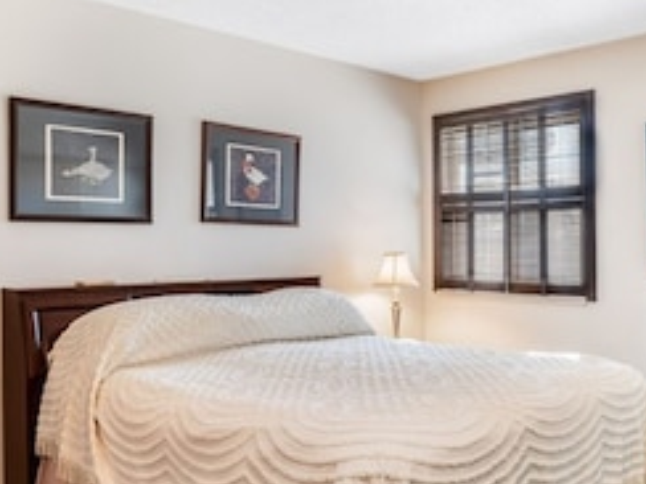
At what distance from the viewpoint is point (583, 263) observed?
4.26 m

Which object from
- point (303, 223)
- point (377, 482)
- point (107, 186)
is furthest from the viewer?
point (303, 223)

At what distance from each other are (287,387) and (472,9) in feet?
7.42

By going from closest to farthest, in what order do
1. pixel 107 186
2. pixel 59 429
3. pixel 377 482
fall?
pixel 377 482
pixel 59 429
pixel 107 186

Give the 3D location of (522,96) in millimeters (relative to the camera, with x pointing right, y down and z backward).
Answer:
(1342, -962, -4624)

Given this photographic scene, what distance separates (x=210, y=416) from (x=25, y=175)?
1882 mm

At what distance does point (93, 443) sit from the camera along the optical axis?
2768 mm

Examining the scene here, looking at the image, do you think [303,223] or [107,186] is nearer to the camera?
[107,186]

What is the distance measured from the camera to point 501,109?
15.5 ft

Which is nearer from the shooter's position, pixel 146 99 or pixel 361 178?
pixel 146 99

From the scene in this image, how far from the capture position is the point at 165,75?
406 cm

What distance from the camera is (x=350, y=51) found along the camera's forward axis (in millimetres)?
4559

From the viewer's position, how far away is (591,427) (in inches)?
90.9

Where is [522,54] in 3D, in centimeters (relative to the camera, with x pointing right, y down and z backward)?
(129, -119, -446)

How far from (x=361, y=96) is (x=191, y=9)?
137cm

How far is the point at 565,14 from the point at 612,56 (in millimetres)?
664

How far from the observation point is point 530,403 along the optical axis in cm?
216

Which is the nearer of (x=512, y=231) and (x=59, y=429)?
(x=59, y=429)

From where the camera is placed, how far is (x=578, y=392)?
231 centimetres

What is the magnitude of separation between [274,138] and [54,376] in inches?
73.3

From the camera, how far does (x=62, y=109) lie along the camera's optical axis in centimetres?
372

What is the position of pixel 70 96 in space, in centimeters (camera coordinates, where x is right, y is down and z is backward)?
(-117, -69, -378)

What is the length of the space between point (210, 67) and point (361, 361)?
2092 millimetres
